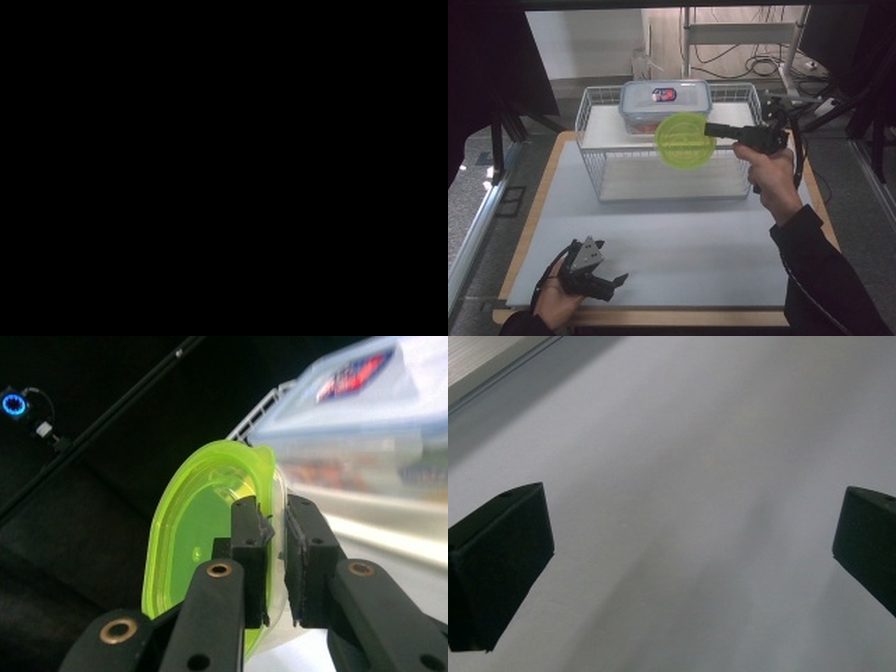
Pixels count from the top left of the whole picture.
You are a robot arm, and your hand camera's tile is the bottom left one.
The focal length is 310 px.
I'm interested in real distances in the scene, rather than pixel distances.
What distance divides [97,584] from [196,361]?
0.943m

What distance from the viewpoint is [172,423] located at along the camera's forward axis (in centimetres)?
121.8

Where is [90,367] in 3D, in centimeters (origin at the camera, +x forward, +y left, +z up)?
(106.5, 45.4, 46.6)

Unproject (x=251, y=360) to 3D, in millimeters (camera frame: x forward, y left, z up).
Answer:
(1289, -118, 612)

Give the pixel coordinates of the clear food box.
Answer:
[410,426]

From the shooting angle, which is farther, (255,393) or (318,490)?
(255,393)

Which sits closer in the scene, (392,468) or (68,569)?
(392,468)

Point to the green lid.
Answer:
(210,546)

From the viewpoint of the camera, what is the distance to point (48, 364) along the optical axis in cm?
101.2

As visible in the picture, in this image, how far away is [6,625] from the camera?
1.083m

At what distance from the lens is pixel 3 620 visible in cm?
107.8

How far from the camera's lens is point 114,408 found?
108.4cm

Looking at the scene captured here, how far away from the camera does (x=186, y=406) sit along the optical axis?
48.17 inches

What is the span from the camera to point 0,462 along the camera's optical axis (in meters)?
1.010

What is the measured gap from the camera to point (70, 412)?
1060 mm

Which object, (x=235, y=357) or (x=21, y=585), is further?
(x=235, y=357)

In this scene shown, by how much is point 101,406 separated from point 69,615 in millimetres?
767

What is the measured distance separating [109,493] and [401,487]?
1.165 meters

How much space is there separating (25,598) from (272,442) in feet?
3.848
